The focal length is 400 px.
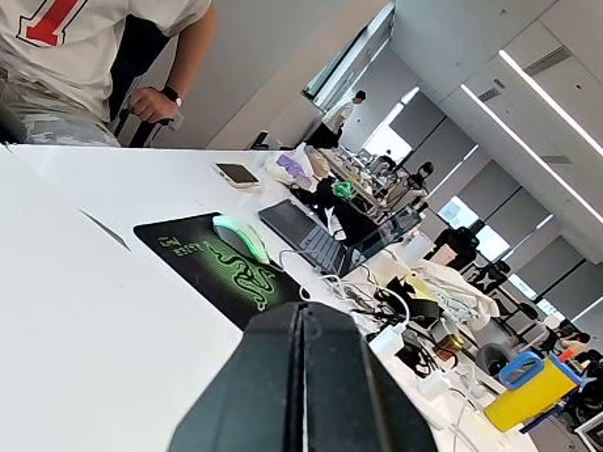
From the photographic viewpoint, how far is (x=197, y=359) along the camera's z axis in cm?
39.3

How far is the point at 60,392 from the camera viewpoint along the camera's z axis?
26.9 centimetres

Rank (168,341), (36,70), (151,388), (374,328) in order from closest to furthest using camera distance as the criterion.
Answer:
(151,388) → (168,341) → (374,328) → (36,70)

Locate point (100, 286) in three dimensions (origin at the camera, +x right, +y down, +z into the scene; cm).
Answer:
(-19.9, 6.0, 38.7)

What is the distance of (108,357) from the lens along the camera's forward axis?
32.1 centimetres

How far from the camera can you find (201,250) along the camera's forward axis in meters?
0.597

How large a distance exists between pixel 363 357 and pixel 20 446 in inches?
10.41

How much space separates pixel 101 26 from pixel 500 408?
1.408 metres

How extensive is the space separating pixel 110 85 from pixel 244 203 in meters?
0.673

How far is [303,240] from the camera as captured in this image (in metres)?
0.986

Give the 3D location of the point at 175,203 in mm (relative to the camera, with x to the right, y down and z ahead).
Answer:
(-211, -35, 672)

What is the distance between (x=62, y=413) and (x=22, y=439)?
0.101 ft

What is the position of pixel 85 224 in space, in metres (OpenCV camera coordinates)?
(-0.245, 0.000, 0.457)

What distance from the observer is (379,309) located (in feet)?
3.191

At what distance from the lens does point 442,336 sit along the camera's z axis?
3.605 feet

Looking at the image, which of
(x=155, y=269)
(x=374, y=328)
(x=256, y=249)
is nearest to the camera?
(x=155, y=269)

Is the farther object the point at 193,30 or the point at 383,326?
the point at 193,30

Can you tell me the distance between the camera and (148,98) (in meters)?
1.188

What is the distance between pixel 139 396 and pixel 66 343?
71mm

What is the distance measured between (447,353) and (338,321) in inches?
41.80

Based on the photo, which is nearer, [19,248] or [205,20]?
[19,248]

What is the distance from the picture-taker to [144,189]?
2.098ft

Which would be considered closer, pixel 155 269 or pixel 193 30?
pixel 155 269
